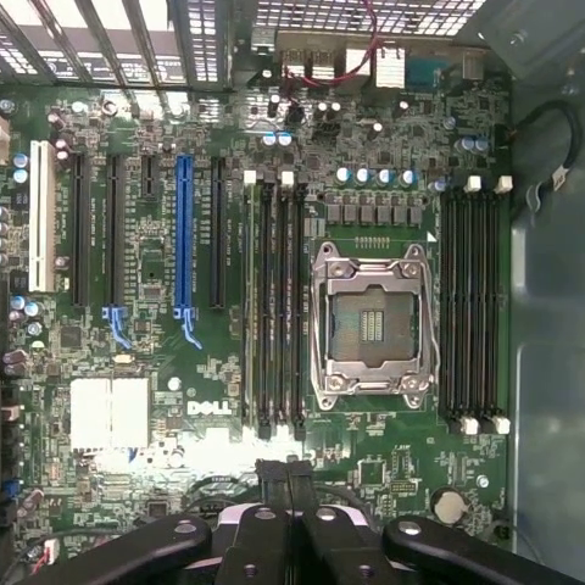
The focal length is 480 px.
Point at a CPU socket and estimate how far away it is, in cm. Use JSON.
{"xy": [373, 338], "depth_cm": 29.9}
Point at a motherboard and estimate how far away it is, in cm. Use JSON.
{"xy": [232, 268], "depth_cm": 29.5}
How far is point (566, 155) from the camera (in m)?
0.26
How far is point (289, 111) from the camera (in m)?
0.28
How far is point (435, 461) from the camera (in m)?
0.30
